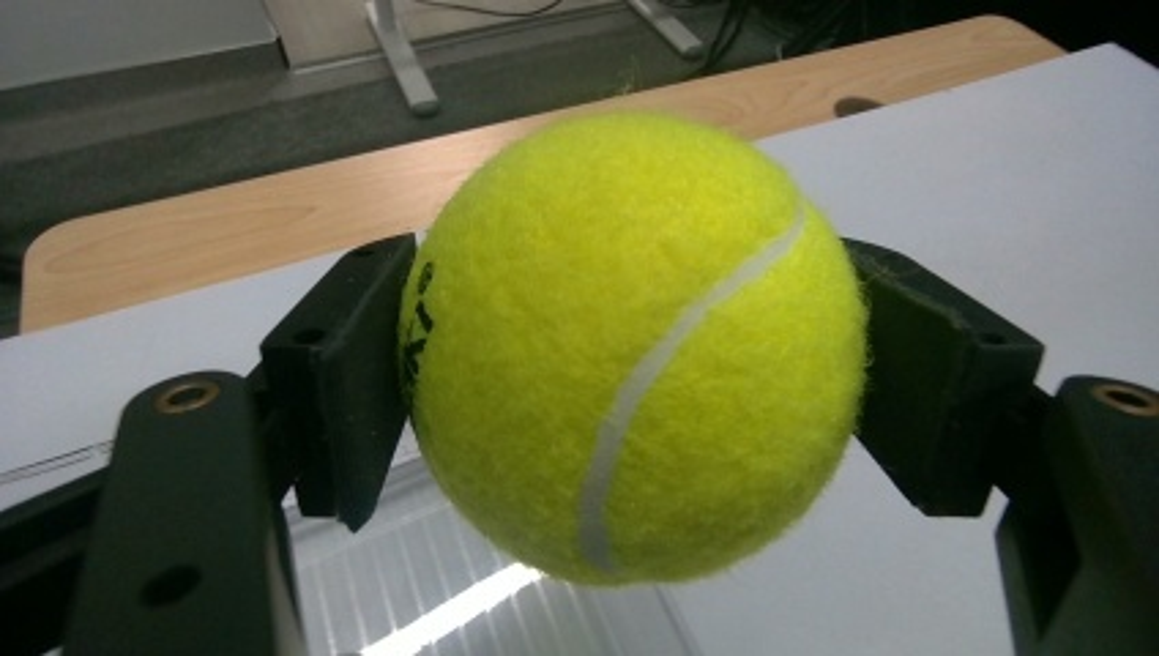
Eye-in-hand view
**Question:** the tennis ball at (632, 321), width
[inches] Number only.
**Answer:** 2.2

